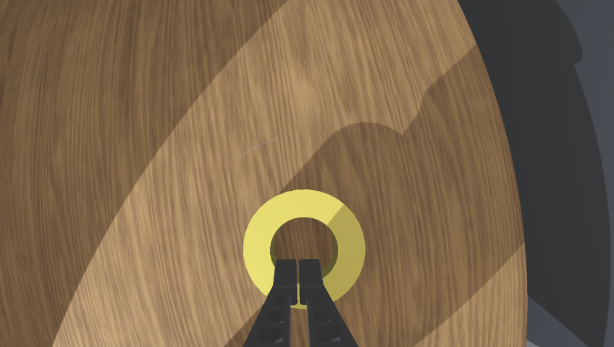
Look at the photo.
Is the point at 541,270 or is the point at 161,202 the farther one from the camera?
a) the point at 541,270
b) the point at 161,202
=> a
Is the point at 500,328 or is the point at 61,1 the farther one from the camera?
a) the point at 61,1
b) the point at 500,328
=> a
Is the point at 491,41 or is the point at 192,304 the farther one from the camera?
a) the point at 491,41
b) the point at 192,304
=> a
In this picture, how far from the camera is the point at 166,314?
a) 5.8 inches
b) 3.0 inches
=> a
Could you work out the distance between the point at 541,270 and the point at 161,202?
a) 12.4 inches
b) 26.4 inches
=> b
